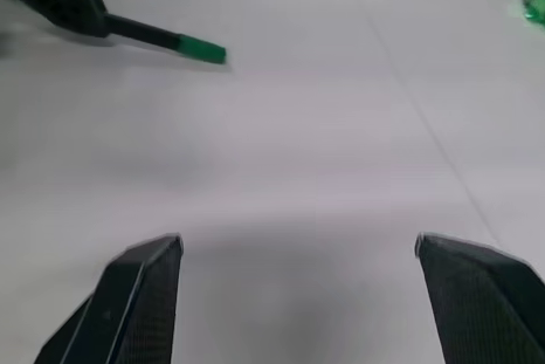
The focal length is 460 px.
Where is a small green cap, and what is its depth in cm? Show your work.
Position in the image: (198, 49)
Edges: (179, 43), (226, 57)
Size in pixels = √((226 - 179)² + (57 - 43)²) = 49 px
Real size ≈ 3.3 cm
Distance = focal length × real size / size in pixels = 460 × 3.3 / 49 = 31.0 cm
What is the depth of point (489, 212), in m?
0.32
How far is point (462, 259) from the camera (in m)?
0.08
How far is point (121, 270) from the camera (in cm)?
7.4
